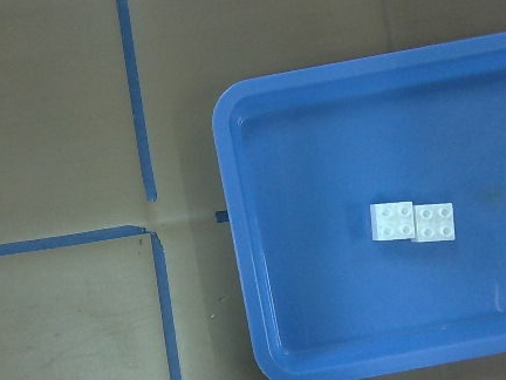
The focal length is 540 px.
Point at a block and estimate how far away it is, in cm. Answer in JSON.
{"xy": [392, 223], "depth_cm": 47.0}
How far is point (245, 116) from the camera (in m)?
0.487
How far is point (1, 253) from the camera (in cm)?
49.4
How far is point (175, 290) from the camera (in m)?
0.491
